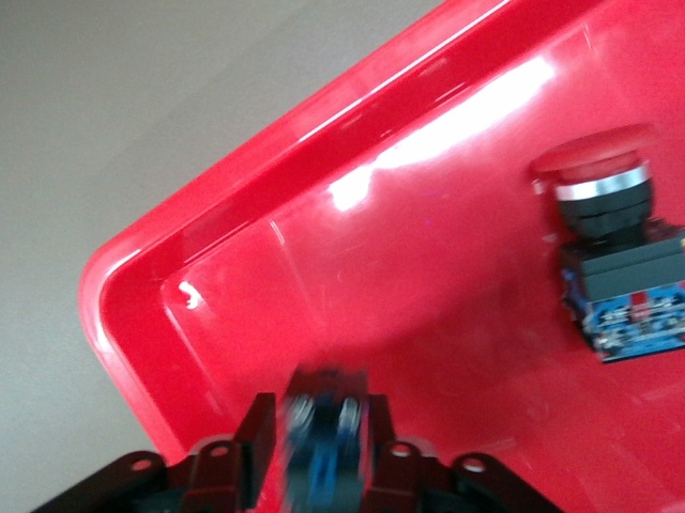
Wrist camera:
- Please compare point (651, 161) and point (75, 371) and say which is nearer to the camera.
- It looks like point (651, 161) is nearer.
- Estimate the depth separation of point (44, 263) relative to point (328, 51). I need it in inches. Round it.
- Something like 2 inches.
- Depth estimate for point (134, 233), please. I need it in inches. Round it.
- Roughly 7 inches from the viewpoint.
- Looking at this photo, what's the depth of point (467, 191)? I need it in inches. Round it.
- Its depth is about 7 inches.
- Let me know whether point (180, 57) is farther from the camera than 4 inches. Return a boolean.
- true
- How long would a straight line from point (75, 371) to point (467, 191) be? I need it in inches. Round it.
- The distance is about 9 inches.
